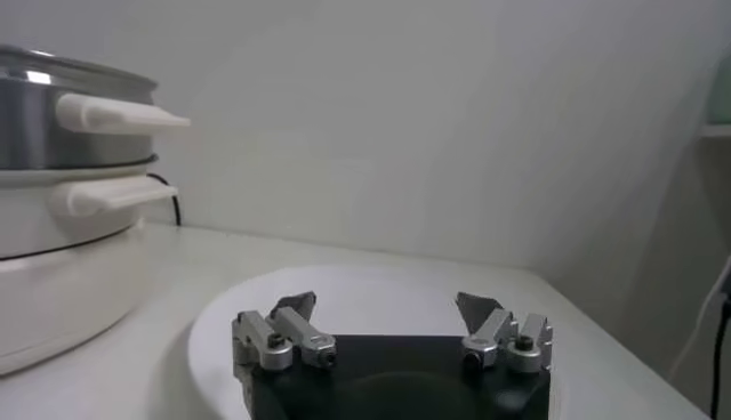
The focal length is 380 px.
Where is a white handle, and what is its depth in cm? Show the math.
Pixel: (87, 114)
Endpoints: (119, 134), (124, 101)
Apparent size = √((124 - 119)² + (134 - 101)²) = 33 px
Actual size ≈ 2.3 cm
Distance = focal length · actual size / apparent size = 380 · 2.3 / 33 = 26.5 cm
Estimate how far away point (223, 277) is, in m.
0.469
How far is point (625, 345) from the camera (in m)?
0.718
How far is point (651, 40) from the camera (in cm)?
58.8
